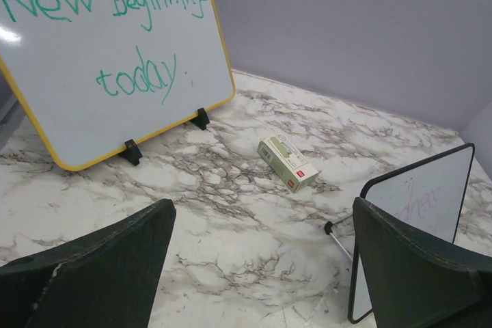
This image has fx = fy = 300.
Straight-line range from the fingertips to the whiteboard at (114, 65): 38.6cm.
